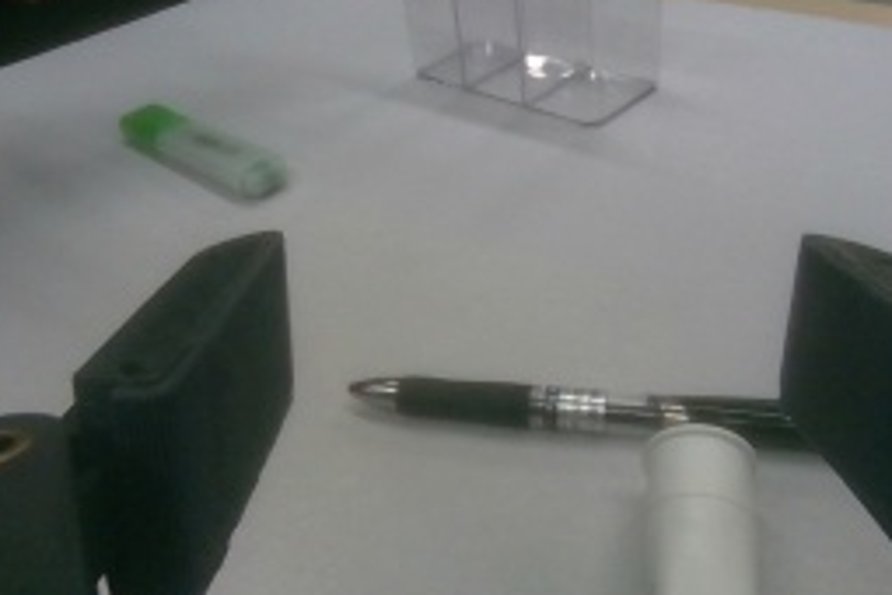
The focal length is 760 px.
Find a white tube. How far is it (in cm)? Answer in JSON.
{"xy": [697, 456], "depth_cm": 17.1}
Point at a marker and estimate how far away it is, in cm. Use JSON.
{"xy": [215, 155], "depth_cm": 34.7}
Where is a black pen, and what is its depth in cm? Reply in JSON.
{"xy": [491, 404], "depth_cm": 21.5}
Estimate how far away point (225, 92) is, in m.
0.44
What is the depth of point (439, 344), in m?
0.25
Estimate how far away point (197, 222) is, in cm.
32.5
